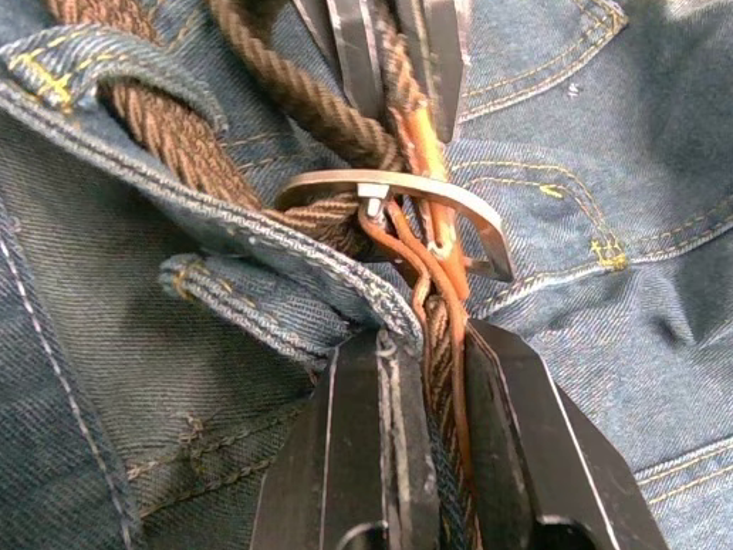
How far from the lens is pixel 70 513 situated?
3.60 inches

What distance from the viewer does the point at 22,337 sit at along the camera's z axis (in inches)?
3.99

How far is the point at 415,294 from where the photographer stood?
0.092m

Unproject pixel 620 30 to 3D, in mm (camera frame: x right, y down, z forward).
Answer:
(88, -85, 190)

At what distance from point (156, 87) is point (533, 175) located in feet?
0.342

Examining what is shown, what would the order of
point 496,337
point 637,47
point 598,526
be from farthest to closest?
point 637,47 → point 496,337 → point 598,526

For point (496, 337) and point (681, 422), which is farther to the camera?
point (681, 422)

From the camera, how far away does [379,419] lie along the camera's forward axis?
0.227 feet

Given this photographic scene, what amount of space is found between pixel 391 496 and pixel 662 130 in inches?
6.23

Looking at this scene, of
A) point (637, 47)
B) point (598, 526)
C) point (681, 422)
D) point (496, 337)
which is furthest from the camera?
point (637, 47)

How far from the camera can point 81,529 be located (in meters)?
0.091

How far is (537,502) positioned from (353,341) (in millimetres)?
35

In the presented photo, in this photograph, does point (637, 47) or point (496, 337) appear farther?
point (637, 47)

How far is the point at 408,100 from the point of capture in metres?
0.106

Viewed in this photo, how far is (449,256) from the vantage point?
3.83 inches

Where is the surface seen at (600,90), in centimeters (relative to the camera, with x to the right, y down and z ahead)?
(7.8, -6.1, 18.3)

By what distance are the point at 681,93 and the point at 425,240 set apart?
0.124 metres

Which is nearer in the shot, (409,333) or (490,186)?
(409,333)

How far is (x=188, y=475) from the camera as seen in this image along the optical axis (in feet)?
0.327

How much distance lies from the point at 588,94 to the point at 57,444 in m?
0.176

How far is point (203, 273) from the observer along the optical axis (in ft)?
0.298

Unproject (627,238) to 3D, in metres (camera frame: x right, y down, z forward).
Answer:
(0.074, -0.011, 0.155)

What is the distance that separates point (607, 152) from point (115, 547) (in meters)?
0.165
